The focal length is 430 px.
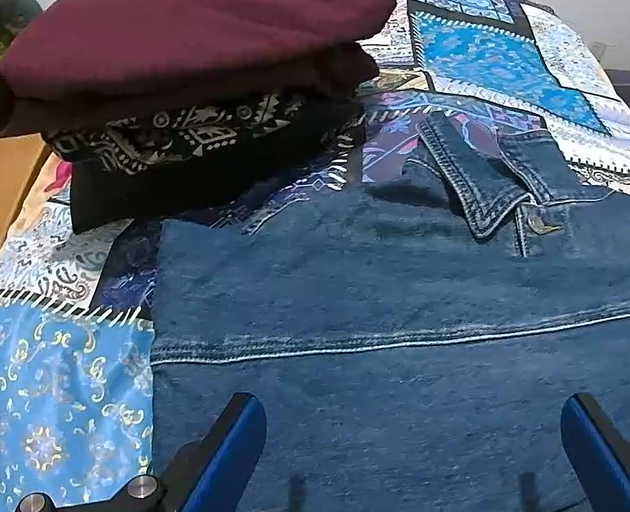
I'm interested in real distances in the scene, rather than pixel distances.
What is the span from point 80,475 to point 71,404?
47mm

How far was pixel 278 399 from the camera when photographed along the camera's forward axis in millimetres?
198

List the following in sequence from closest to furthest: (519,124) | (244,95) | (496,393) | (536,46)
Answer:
(496,393)
(244,95)
(519,124)
(536,46)

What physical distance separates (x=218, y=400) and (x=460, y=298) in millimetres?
145

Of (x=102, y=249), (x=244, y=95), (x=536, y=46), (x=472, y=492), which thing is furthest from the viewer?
(x=536, y=46)

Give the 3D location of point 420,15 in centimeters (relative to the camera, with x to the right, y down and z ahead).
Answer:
(14.5, -38.3, 58.9)

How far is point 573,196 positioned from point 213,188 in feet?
0.916

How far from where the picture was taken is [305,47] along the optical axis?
25.9 cm

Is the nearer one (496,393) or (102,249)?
(496,393)

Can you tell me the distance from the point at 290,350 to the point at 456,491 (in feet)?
0.354

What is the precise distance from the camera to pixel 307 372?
206 millimetres

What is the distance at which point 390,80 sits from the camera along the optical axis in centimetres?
41.9

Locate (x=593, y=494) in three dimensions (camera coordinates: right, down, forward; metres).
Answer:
(0.060, 0.054, 0.071)

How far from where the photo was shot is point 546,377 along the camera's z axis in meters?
0.183

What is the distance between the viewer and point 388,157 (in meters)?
0.329

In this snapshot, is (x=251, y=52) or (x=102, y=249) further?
(x=102, y=249)

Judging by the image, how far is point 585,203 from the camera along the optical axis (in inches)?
10.72

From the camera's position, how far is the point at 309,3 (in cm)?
26.1

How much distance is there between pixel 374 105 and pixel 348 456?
0.317 metres

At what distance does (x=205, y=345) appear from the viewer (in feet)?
0.734

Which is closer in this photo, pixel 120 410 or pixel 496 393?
pixel 496 393

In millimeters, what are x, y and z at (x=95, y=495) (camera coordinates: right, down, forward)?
(-149, 143, 217)

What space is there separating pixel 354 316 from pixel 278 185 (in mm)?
143
